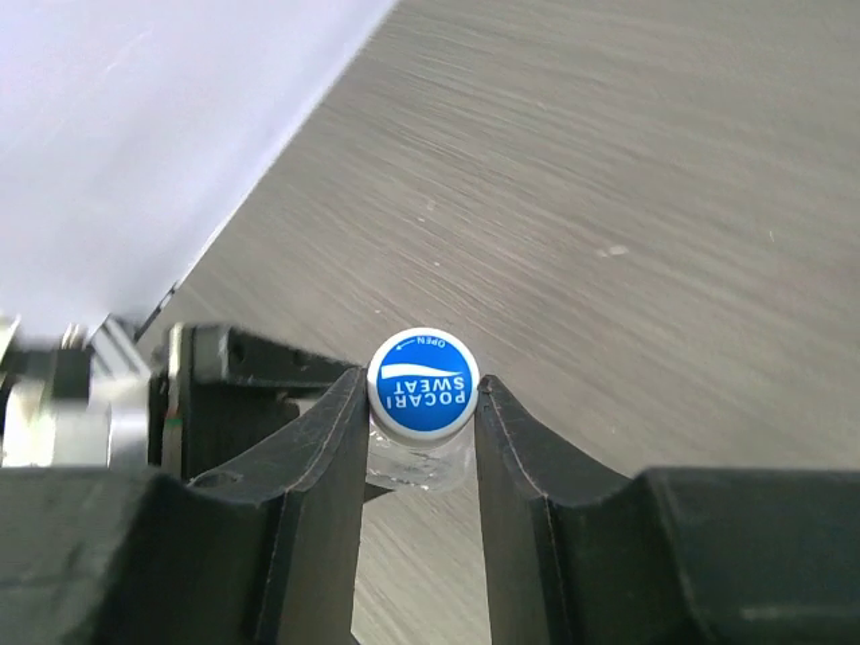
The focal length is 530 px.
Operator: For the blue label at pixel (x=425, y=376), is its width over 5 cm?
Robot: no
